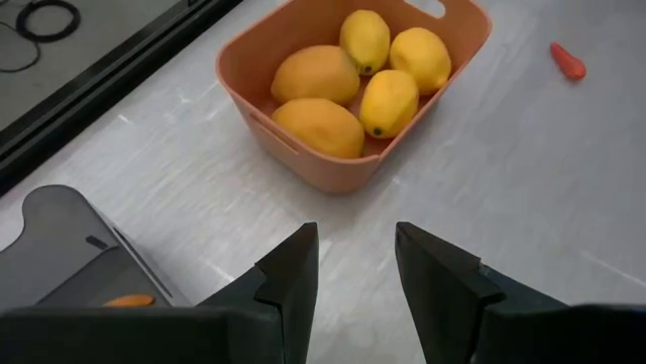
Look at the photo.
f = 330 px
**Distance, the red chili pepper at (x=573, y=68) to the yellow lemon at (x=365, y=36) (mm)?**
229 millimetres.

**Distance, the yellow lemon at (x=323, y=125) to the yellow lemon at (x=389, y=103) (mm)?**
60 millimetres.

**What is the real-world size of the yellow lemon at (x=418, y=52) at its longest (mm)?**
63 millimetres.

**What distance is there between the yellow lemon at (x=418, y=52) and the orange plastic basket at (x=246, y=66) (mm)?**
151 millimetres.

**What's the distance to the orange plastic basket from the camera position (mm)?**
266 millimetres.

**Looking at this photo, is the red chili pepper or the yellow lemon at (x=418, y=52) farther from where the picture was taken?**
The red chili pepper.

